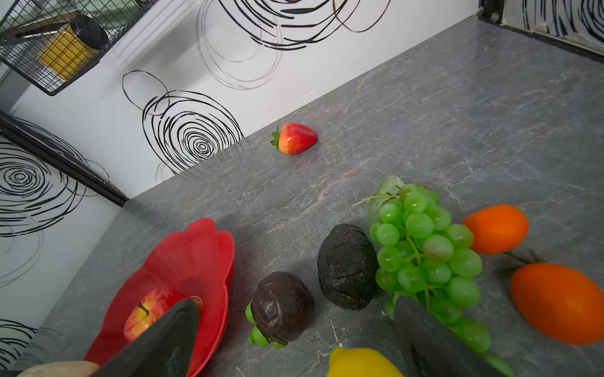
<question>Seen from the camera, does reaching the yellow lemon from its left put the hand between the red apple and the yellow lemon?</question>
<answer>yes</answer>
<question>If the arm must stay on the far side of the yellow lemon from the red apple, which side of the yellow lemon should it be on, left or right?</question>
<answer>right</answer>
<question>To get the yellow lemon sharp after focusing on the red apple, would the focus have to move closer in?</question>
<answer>yes</answer>
